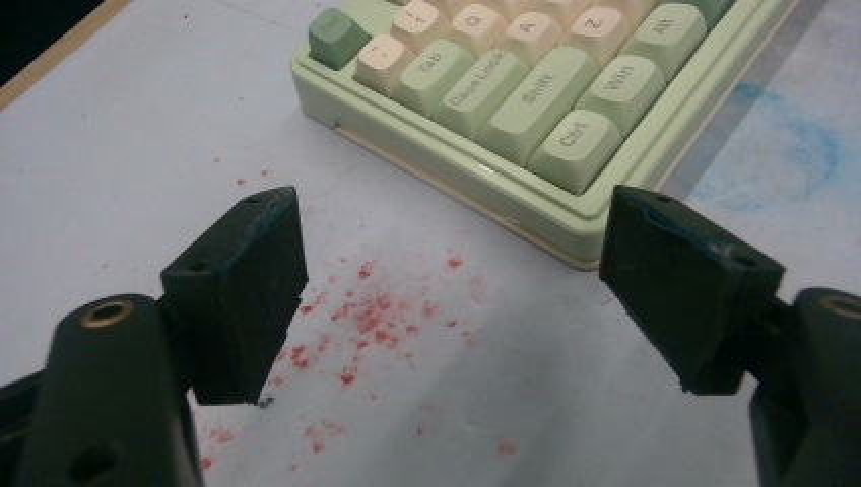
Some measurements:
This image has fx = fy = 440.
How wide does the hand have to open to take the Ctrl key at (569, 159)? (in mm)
about 23mm

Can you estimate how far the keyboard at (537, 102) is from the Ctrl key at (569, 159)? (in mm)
about 23mm

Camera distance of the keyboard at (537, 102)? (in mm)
about 129mm

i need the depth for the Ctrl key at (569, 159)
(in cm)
about 11.8cm

